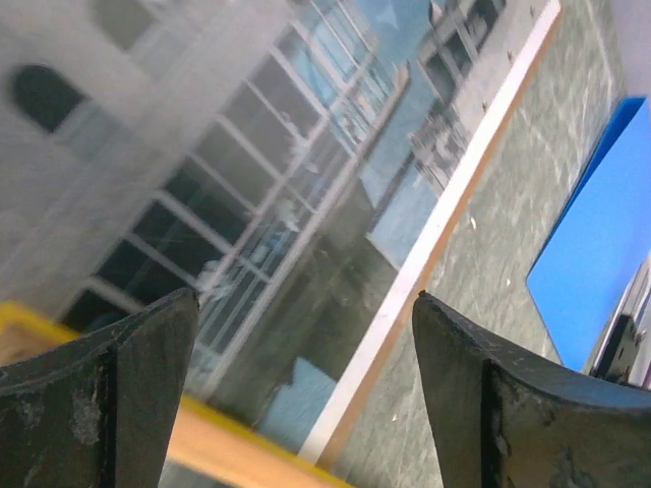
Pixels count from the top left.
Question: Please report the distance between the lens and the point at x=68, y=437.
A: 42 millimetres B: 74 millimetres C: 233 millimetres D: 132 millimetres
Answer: B

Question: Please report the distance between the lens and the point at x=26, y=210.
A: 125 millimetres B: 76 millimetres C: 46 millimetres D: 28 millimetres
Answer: A

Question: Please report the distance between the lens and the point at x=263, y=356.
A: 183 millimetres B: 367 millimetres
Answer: A

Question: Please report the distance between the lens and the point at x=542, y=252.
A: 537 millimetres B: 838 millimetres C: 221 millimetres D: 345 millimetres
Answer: D

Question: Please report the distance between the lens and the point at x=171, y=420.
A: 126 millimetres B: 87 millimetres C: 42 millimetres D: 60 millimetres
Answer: A

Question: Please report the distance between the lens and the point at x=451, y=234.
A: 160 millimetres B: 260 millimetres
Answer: B

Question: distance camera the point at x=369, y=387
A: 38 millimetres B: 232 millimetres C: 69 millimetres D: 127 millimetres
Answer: B

